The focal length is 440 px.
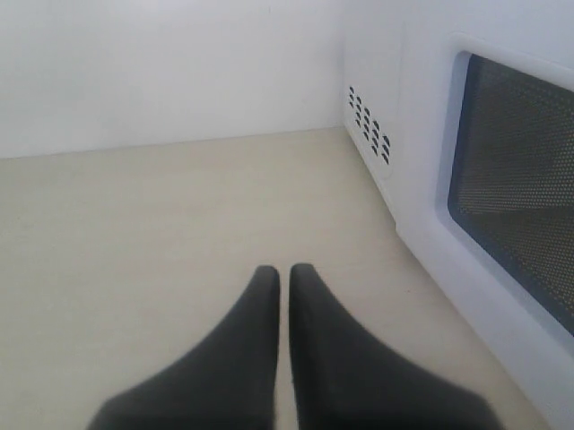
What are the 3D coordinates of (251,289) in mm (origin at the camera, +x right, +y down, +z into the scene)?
(-7, 21, 97)

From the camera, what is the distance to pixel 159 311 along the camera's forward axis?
1.206ft

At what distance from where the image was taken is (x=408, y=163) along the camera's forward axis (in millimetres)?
383

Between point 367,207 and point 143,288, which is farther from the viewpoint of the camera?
point 367,207

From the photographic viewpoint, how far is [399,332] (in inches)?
13.32

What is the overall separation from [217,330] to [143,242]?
15.50 inches

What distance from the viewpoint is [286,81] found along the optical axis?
63.1cm

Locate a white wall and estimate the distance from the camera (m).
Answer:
[161, 64], 0.593 m

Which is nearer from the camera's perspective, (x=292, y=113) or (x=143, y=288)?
(x=143, y=288)

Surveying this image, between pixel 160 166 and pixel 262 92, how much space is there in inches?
6.98

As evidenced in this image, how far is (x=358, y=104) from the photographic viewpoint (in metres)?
0.554

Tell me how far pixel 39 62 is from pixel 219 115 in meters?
0.237

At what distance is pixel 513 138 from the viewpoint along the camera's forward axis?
254mm

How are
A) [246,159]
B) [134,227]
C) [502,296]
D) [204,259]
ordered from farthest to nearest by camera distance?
[246,159]
[134,227]
[204,259]
[502,296]

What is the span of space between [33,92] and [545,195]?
609 millimetres

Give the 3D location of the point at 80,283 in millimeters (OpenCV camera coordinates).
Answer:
(-184, 80, 401)

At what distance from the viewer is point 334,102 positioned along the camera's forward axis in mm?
659

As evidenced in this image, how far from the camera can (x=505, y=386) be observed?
29.7 centimetres
